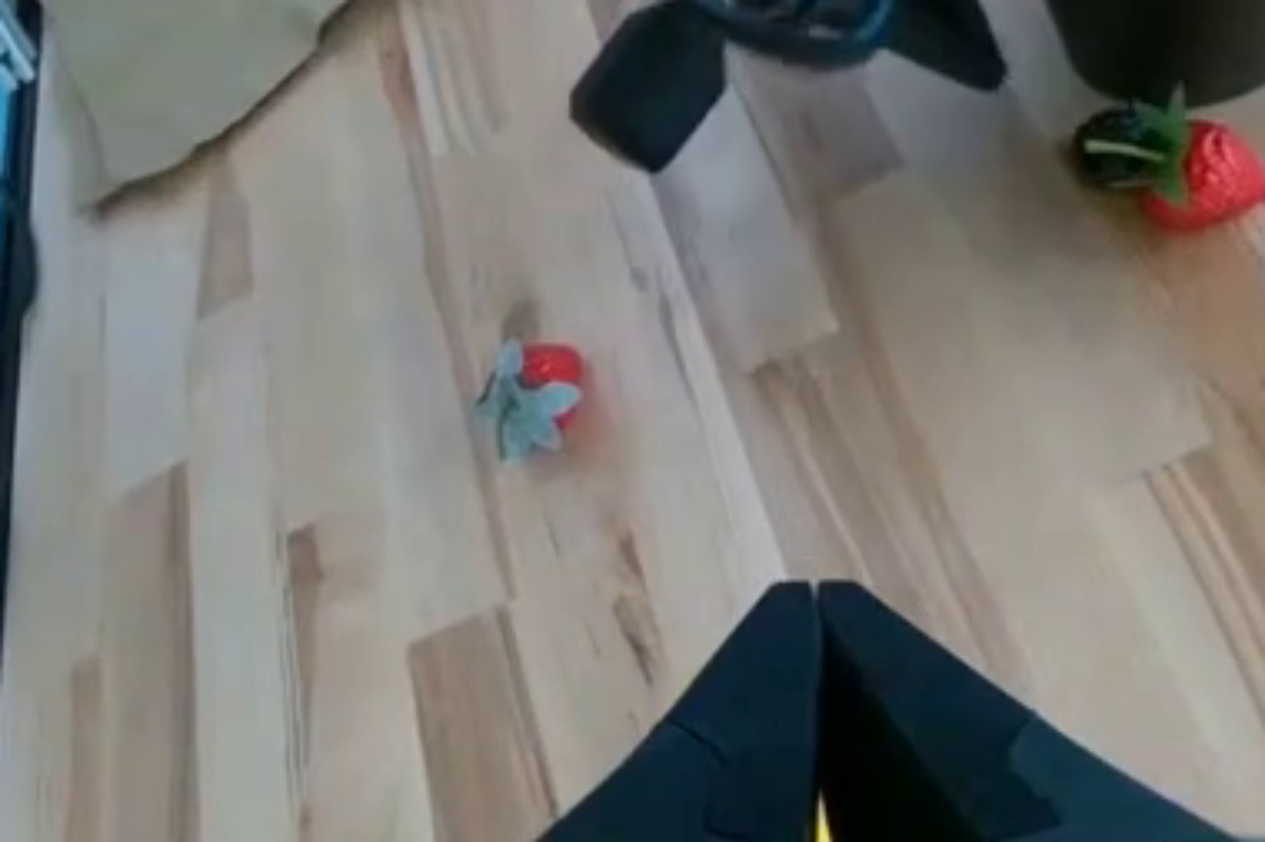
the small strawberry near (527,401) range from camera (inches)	14.1
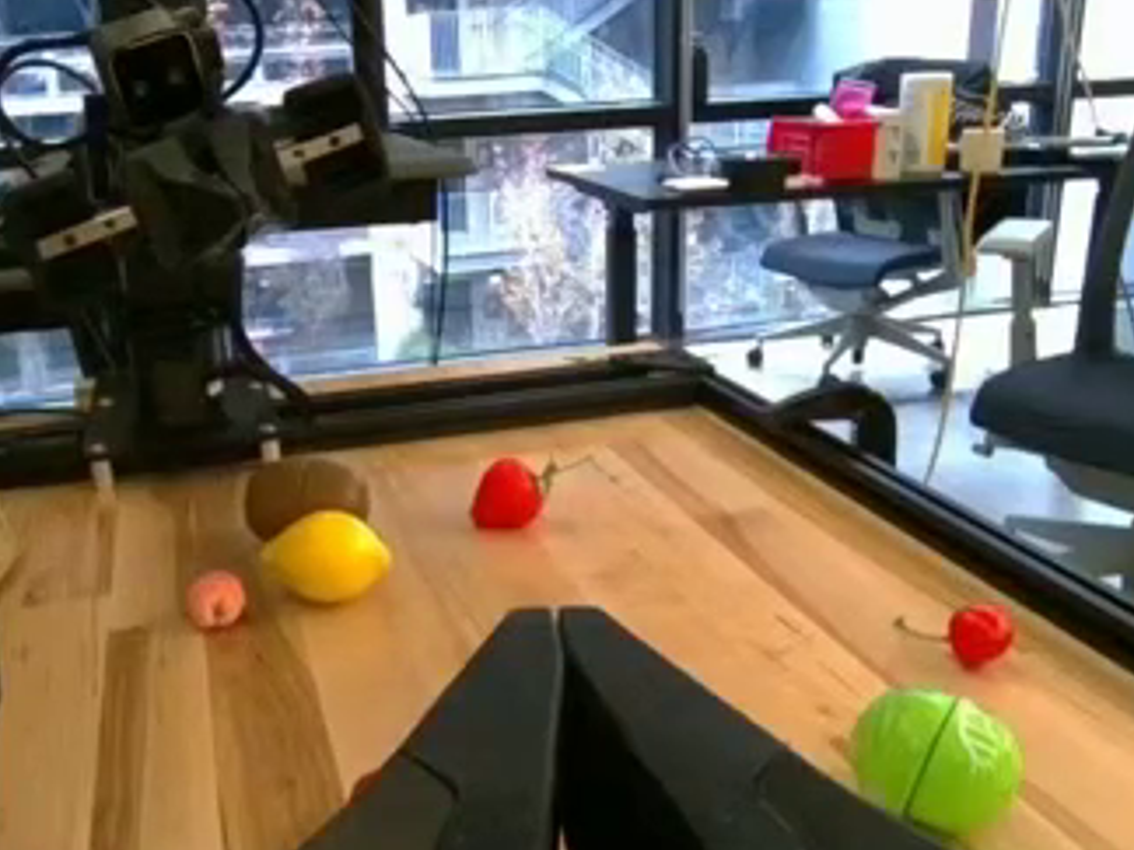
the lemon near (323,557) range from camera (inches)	20.3
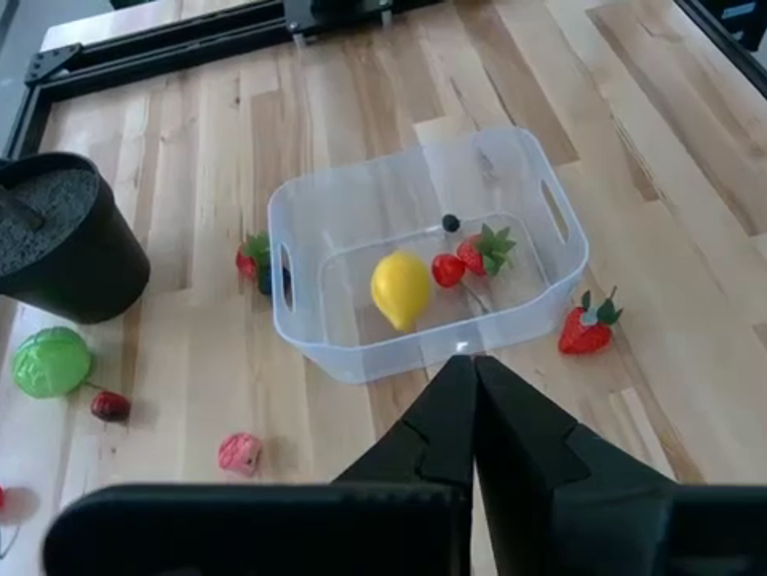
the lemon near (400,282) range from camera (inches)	13.8
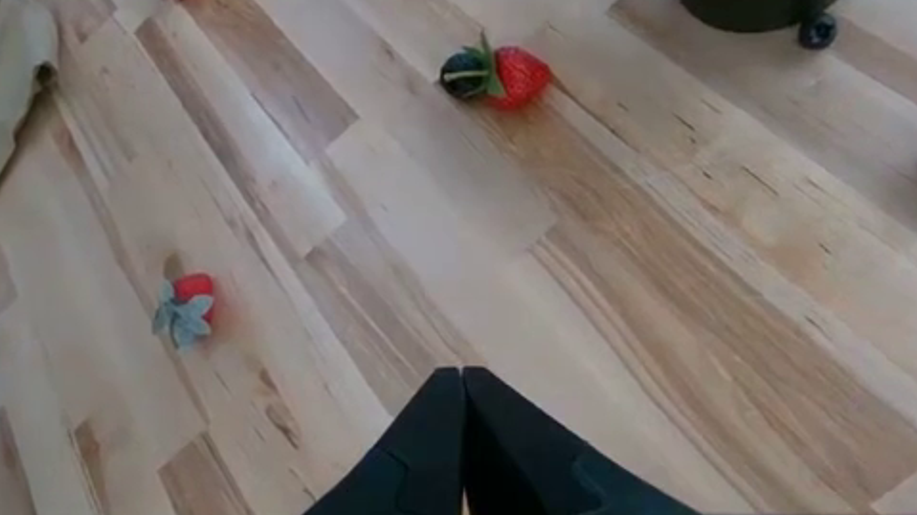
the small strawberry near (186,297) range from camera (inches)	13.9
